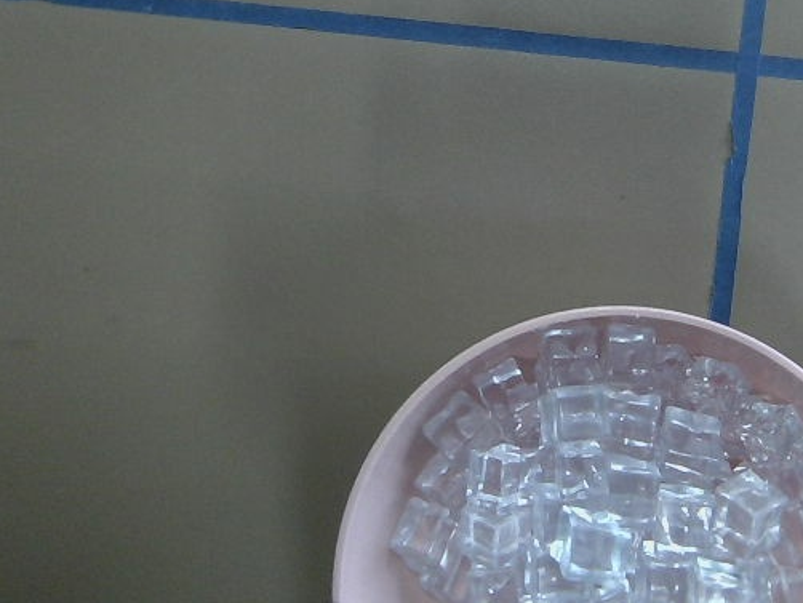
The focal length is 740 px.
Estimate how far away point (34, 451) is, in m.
0.364
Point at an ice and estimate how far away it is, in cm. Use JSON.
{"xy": [632, 411], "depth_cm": 29.6}
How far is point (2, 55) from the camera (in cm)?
36.5
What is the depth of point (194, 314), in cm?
36.2
